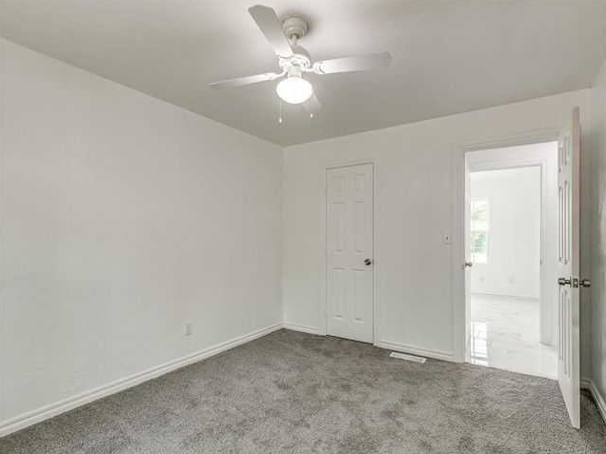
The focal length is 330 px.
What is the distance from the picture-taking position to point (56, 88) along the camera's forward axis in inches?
87.7

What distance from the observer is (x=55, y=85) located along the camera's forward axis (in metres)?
2.22

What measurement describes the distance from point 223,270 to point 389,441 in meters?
2.19

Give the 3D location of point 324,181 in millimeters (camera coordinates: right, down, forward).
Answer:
(262, -559, 3993)

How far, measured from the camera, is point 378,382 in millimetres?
2690

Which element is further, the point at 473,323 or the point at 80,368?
the point at 473,323

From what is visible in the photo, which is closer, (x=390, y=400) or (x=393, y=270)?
(x=390, y=400)

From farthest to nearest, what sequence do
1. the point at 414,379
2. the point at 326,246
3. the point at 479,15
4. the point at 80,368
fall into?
the point at 326,246 > the point at 414,379 > the point at 80,368 > the point at 479,15

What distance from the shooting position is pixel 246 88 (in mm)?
2580

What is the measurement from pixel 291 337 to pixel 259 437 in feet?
6.26

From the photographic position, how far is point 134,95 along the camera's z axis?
267 centimetres

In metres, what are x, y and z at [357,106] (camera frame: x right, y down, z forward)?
(0.49, -1.09, 2.93)

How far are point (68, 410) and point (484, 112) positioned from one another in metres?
4.10

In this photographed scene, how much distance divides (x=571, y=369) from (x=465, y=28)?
219 cm

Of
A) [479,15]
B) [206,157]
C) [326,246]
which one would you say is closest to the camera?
[479,15]

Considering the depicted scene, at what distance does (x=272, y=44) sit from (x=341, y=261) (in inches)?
108

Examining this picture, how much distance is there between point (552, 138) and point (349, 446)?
2.88 meters

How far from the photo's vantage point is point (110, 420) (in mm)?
2139

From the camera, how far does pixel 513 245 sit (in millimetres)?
6649

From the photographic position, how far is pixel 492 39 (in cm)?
192

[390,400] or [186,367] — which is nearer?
[390,400]

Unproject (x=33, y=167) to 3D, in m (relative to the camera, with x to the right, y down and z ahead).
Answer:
(-1.75, -0.39, 2.12)

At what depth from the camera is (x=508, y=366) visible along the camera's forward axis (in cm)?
304
